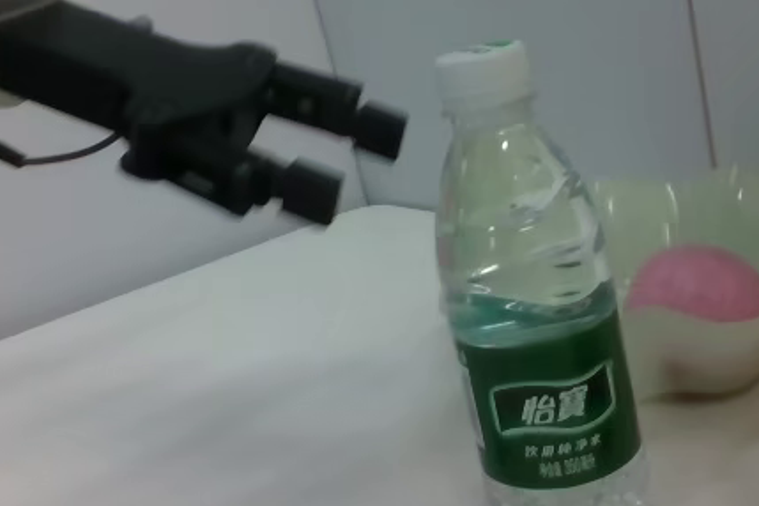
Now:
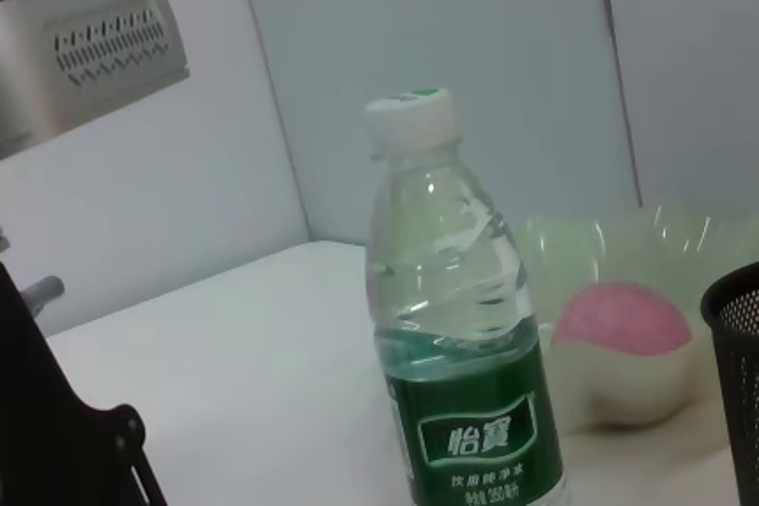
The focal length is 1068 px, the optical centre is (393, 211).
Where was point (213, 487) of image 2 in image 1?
[276, 453]
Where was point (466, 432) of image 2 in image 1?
[540, 401]
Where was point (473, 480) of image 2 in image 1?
[548, 450]
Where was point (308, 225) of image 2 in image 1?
[367, 191]
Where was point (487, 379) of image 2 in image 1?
[562, 346]
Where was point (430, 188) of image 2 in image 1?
[504, 145]
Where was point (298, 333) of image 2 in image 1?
[358, 299]
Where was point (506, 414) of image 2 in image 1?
[584, 383]
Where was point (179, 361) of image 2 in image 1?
[240, 327]
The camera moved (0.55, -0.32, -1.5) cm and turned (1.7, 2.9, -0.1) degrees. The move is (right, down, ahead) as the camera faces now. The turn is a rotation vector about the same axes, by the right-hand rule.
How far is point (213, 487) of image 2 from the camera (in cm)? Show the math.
Match in image 1: (276, 453)
Lens distortion: small
Without the rotation = (276, 453) rotated by (-1.7, -2.9, 0.1) degrees = (219, 488)
Shift in x = 219 - 213 = 6 px, too small to triangulate
Depth by eye ≈ 52.0 cm
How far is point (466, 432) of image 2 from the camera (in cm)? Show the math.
Match in image 1: (540, 401)
Lens distortion: small
Without the rotation = (540, 401) rotated by (-1.7, -2.9, 0.1) degrees = (486, 433)
Shift in x = 486 - 466 = 20 px
Pixels from centre = 486 - 393 = 93 px
Depth = (focal length * move right - pixels from centre * move ahead) / shift = (1068 * 0.55 - 93 * (-1.5)) / 20 = (587.4 - (-139.5)) / 20 = 726.9 / 20 = 36.3 cm
